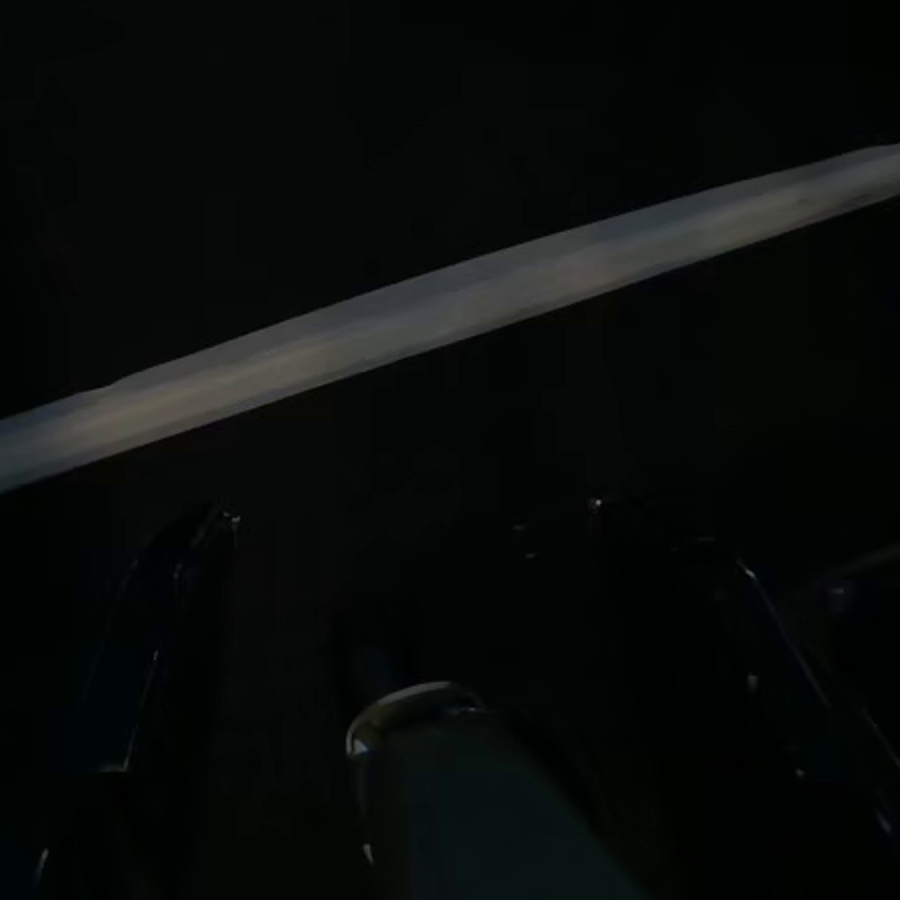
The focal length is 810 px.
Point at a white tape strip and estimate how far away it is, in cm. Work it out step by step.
Position in the image: (391, 323)
Edges: (400, 282), (423, 352)
Apparent size = √((423 - 400)² + (352 - 282)²) = 74 px
Physical size ≈ 6.1 cm
Depth = focal length × physical size / apparent size = 810 × 6.1 / 74 = 66.8 cm
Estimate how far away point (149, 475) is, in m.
0.64
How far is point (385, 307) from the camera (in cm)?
65.9
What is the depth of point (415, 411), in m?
0.65
